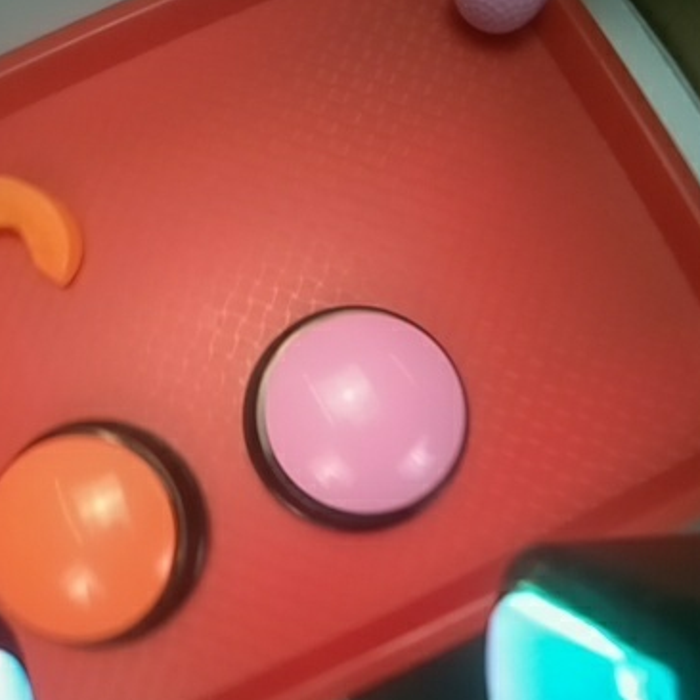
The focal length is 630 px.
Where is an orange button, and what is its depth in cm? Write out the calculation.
Position in the image: (81, 513)
Opposite edges: (80, 433), (80, 641)
Size in the image = 641 - 433 = 208 px
Actual size ≈ 7.6 cm
Depth = focal length × actual size / size in the image = 630 × 7.6 / 208 = 23.0 cm
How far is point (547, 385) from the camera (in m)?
0.259
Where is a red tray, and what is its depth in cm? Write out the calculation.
Position in the image: (282, 138)
Opposite edges: (78, 23), (386, 675)
Size in the image = √((386 - 78)² + (675 - 23)²) = 721 px
Actual size ≈ 30.3 cm
Depth = focal length × actual size / size in the image = 630 × 30.3 / 721 = 26.5 cm
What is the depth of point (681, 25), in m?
0.274
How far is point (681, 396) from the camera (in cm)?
25.7
